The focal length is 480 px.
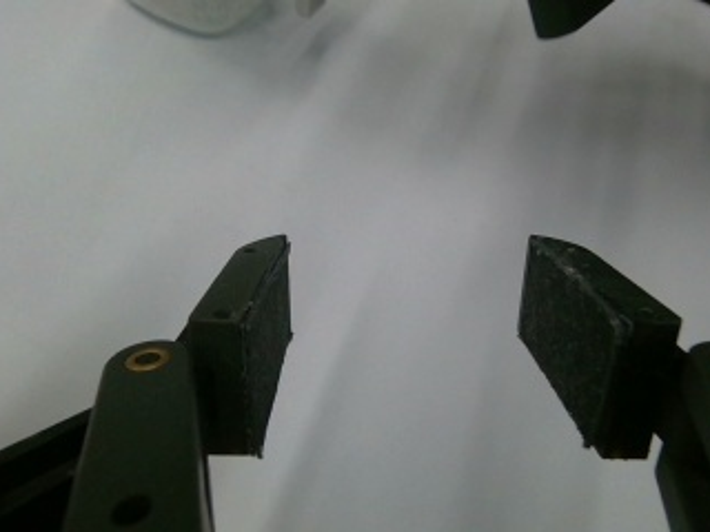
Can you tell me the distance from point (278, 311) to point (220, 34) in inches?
8.54

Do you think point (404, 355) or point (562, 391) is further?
point (404, 355)

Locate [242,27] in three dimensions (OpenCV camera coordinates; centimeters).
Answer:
(-6.1, -13.0, 26.1)

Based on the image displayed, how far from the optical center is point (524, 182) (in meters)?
0.245

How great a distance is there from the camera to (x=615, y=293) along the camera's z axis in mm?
78

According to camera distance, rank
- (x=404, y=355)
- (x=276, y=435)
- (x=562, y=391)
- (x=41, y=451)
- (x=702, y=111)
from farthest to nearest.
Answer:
(x=702, y=111) > (x=404, y=355) > (x=276, y=435) > (x=562, y=391) > (x=41, y=451)

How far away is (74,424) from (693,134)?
0.342 meters

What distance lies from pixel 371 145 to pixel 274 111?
5.1 centimetres

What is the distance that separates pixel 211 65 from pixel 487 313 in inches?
7.18

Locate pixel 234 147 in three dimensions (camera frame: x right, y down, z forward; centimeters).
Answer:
(-5.6, -5.5, 22.4)

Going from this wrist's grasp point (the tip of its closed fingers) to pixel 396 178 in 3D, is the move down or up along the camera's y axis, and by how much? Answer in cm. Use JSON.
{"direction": "up", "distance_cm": 4.4}

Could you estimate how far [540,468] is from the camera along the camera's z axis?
0.181 meters

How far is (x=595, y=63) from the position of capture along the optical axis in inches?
11.75

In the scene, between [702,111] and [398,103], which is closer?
[398,103]

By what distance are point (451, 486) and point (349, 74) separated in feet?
0.675

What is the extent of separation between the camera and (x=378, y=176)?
23.1 centimetres

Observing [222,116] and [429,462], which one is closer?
[429,462]

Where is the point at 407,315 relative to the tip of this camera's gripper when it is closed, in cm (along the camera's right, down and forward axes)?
(1.1, 1.9, 8.9)

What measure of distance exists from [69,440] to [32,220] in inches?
6.23

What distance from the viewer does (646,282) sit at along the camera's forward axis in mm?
231

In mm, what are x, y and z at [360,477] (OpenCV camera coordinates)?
(2, 74, 169)

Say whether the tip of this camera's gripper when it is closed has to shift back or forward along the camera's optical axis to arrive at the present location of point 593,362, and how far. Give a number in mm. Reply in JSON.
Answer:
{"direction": "back", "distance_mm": 34}

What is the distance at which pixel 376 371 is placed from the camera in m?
0.187

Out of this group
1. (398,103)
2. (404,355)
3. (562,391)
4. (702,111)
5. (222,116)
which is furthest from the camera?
(702,111)

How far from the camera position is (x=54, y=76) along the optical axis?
0.738 feet

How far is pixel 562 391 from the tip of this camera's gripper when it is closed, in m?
0.042

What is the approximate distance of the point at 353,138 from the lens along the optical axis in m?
0.239
